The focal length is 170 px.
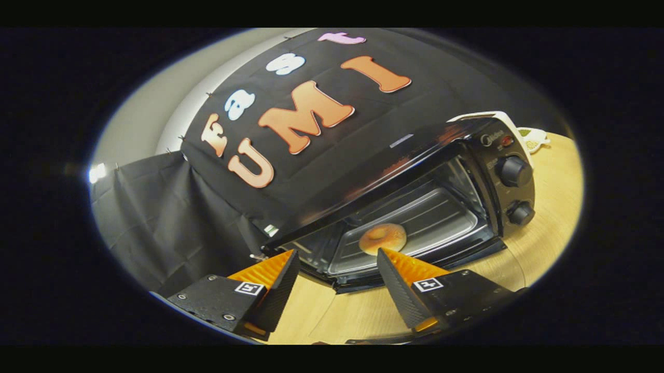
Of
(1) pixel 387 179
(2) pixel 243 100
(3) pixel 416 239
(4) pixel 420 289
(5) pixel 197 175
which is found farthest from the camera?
(5) pixel 197 175

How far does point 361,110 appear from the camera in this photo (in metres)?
0.545

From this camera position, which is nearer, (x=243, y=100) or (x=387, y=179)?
(x=387, y=179)

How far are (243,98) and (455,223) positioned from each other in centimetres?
89.4

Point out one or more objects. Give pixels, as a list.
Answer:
- black glass-doored toaster oven [415, 207]

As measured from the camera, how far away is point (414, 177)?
0.125 meters

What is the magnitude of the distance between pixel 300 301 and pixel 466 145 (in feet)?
1.528

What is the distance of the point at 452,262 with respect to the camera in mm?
147

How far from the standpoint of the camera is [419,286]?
0.217ft

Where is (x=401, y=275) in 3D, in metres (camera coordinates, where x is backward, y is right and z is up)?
(-0.089, 0.042, -0.064)

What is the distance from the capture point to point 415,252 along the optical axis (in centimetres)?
17.6

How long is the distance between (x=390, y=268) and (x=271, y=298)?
8.2 cm

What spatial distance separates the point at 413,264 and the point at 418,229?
0.123 metres

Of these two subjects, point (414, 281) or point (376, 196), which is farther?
point (376, 196)

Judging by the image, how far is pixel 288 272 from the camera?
107mm

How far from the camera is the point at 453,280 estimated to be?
0.062m

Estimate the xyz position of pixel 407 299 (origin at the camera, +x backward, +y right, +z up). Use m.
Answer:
(-0.062, 0.037, -0.065)

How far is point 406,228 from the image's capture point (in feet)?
0.761
